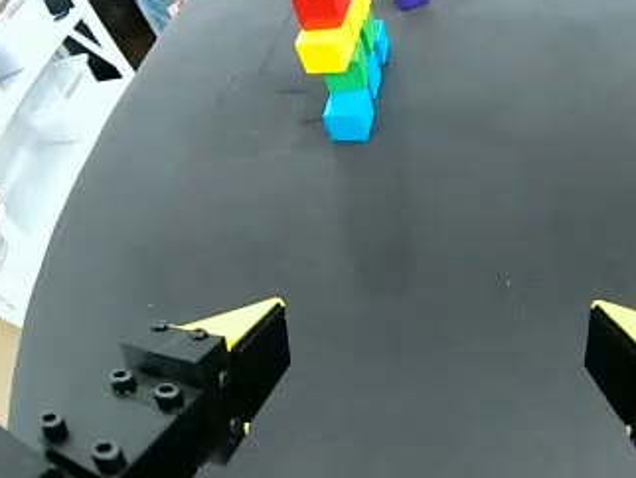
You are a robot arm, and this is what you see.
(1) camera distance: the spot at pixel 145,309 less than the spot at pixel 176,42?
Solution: Yes.
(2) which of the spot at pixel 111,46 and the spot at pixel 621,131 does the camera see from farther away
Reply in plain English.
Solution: Between the spot at pixel 111,46 and the spot at pixel 621,131, the object deeper in the scene is the spot at pixel 111,46.
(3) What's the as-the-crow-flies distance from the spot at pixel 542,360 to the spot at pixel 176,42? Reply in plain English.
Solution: A string stretched from the spot at pixel 542,360 to the spot at pixel 176,42 would measure 54.1 cm.
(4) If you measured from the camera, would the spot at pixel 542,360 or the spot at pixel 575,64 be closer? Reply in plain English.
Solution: Between the spot at pixel 542,360 and the spot at pixel 575,64, the one more in the foreground is the spot at pixel 542,360.
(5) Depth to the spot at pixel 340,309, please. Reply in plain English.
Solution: Looking through the camera, the spot at pixel 340,309 is about 27.2 cm away.
